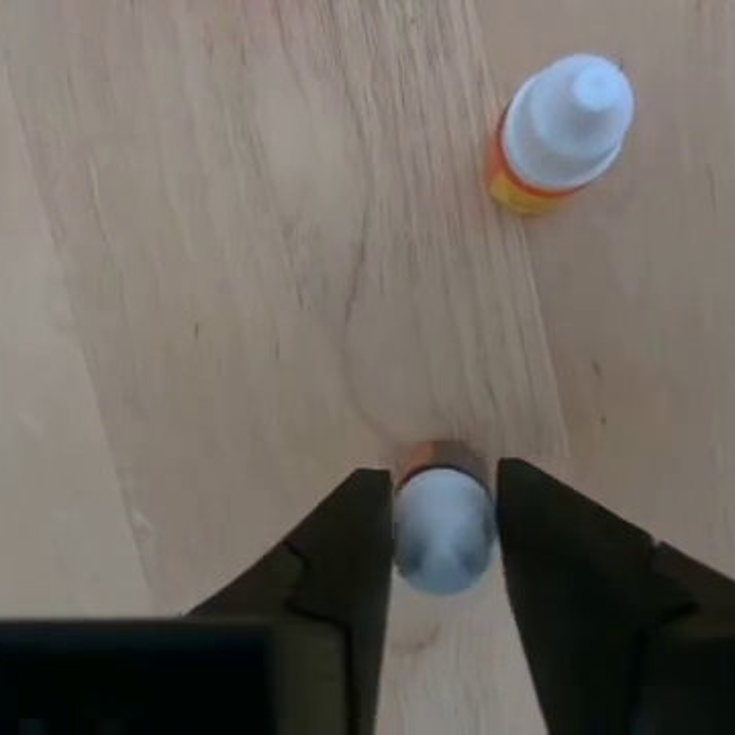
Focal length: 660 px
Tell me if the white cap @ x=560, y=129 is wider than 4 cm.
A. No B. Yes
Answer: A.
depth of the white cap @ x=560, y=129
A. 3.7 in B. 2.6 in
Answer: A.
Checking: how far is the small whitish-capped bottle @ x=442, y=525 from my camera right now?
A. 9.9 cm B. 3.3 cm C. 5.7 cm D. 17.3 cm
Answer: A.
